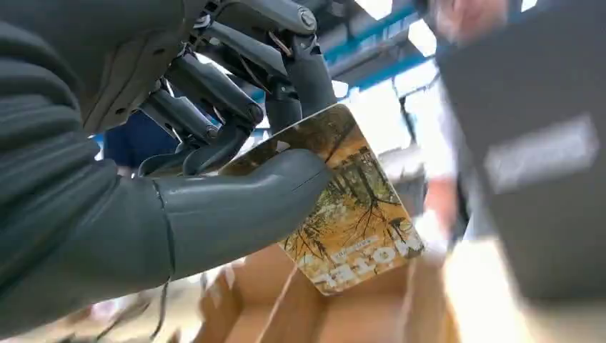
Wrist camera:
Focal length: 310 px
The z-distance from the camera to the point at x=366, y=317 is 0.24 metres.
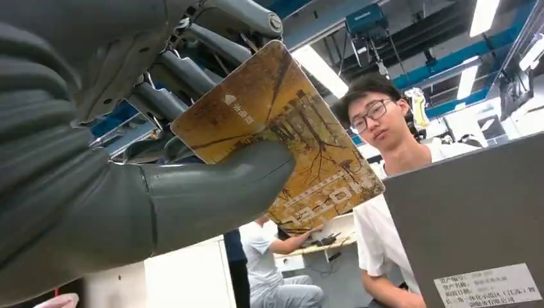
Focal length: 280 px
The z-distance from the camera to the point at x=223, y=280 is 0.58 metres.
